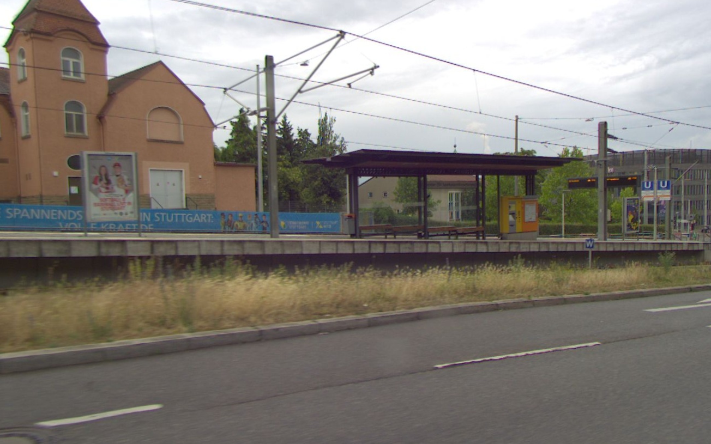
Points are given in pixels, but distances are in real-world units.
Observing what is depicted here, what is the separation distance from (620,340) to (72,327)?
7.27 m

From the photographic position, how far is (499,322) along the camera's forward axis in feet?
28.5

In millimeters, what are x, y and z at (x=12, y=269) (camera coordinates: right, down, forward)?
(-7828, 1055, 12147)

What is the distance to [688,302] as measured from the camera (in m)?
11.3

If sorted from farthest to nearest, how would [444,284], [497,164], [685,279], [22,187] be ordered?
1. [22,187]
2. [497,164]
3. [685,279]
4. [444,284]

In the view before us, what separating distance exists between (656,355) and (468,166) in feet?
54.5

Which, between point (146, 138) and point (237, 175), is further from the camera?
point (237, 175)

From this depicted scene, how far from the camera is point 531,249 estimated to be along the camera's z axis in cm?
2269

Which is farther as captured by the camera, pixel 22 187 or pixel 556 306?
pixel 22 187

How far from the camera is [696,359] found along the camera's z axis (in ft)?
20.8

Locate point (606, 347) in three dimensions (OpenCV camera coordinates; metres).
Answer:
(3.28, 1.58, 7.02)

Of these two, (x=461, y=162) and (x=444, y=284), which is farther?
(x=461, y=162)

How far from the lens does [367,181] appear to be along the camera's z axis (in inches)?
2718

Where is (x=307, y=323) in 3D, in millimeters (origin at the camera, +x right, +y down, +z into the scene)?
(-711, 1448, 7924)

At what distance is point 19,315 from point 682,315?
10.7 m

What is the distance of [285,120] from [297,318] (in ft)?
216

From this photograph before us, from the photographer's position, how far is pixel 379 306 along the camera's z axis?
9.20 metres

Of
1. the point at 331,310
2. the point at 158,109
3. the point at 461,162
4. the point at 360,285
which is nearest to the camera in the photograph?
the point at 331,310

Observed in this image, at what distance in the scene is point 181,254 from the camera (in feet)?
46.8

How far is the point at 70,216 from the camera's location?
102 ft

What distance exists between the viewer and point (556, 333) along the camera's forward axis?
7.72 meters

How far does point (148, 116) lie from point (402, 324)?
126 feet

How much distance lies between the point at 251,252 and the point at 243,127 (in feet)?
170
